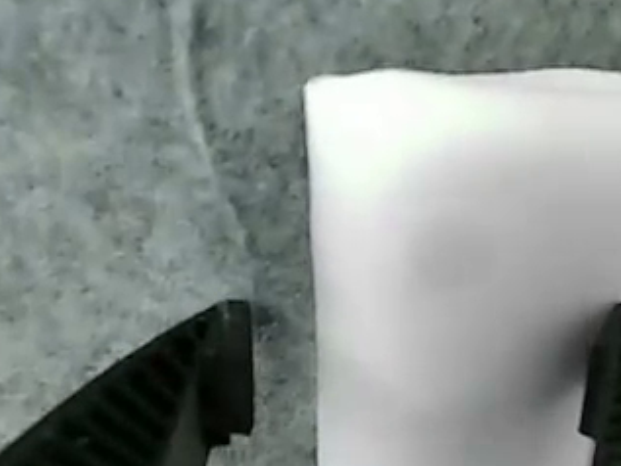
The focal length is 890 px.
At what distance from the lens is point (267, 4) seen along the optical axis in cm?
12.0

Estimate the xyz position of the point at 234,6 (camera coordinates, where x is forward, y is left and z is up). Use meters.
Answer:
(0.119, 0.010, 0.031)

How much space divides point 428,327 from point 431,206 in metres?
0.02

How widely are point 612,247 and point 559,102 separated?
0.02 m

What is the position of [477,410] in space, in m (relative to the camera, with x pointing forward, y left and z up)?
(0.138, -0.025, -0.027)

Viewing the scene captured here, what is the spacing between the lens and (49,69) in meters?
0.12

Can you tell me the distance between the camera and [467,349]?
13.4 cm

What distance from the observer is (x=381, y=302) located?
0.430 feet

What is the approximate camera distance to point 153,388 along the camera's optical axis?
4.27 inches

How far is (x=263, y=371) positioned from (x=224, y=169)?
3.4 cm

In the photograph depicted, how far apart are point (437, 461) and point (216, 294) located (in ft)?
0.14

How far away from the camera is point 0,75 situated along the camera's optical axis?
12.0 centimetres

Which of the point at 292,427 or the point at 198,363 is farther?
the point at 292,427

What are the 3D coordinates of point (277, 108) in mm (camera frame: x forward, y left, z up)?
(125, 5, 18)

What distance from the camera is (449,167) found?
0.12m

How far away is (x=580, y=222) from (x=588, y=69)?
22 mm

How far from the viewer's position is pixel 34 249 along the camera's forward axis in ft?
0.43

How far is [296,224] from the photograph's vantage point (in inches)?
5.18
